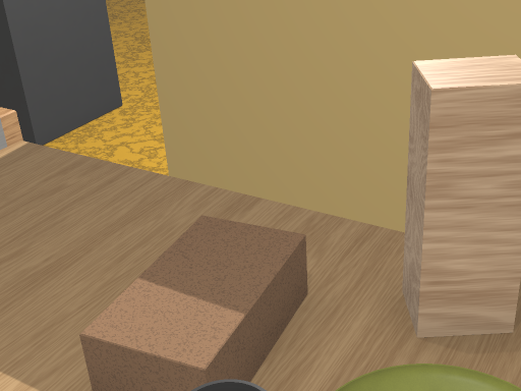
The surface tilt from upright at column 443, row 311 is 0°.
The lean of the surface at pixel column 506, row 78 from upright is 90°.
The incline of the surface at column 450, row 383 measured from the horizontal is 23°.
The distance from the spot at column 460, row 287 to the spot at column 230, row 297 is 16.7cm.
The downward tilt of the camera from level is 28°.
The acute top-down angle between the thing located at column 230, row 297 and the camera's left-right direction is 65°.
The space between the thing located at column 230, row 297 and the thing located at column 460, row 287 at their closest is 7.8cm.
